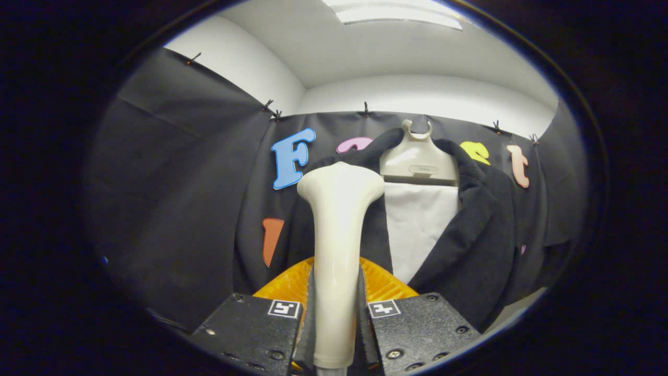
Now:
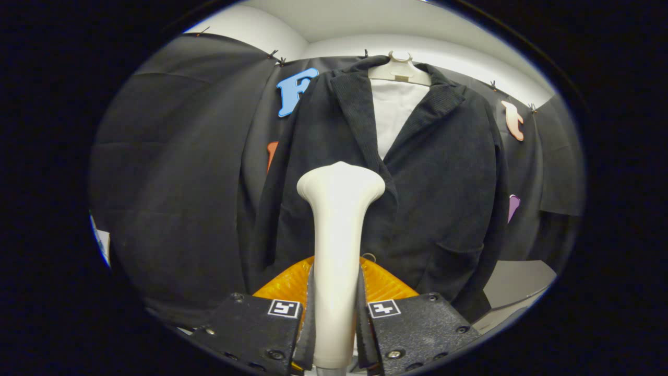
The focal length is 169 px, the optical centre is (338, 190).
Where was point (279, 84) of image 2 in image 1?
[274, 147]
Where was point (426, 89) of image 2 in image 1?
[453, 192]
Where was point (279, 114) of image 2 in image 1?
[275, 185]
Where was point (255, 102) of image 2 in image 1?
[249, 167]
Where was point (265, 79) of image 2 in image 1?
[260, 137]
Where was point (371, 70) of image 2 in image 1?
[383, 158]
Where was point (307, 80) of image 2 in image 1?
[303, 146]
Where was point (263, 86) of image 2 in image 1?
[257, 147]
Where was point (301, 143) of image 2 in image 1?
hidden
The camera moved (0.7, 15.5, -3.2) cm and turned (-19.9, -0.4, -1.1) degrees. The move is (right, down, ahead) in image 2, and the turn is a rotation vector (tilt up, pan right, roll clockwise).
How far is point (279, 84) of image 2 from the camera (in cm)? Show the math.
In image 1: (274, 147)
Lens distortion: too large to triangulate
Depth by eye ≈ 77.0 cm
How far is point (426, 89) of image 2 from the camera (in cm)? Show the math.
In image 1: (453, 192)
Lens distortion: too large to triangulate
Depth by eye ≈ 22.2 cm
